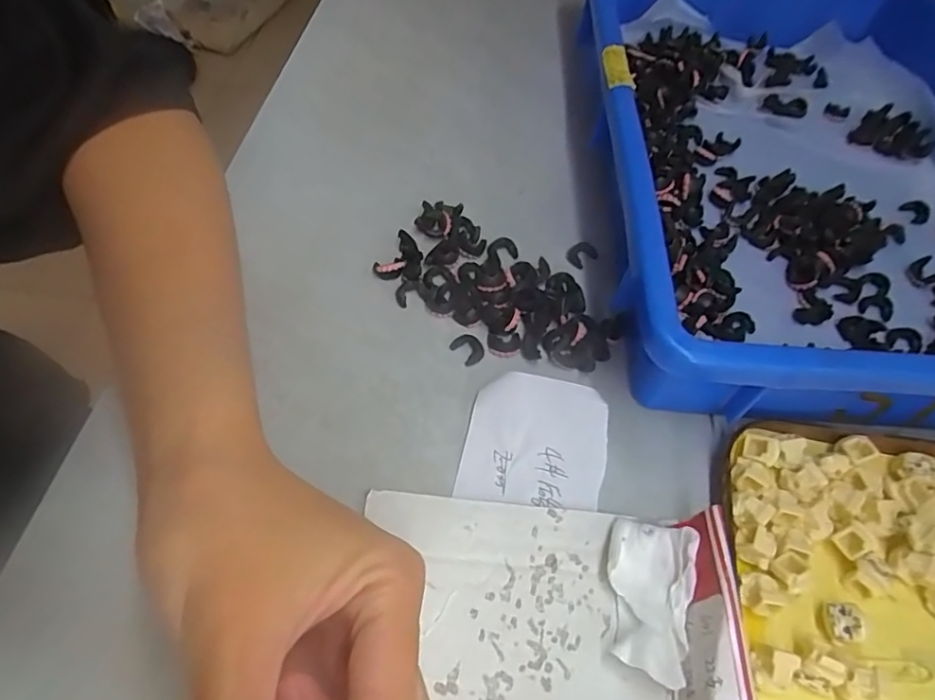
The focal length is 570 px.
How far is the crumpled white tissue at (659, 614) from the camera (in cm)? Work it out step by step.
Edge pixels: (686, 527), (669, 690)
Real span ≈ 6.1 cm
Apparent span = √((686 - 669)² + (690 - 527)²) = 164 px
Depth = focal length × real span / apparent span = 570 × 6.1 / 164 = 21.2 cm
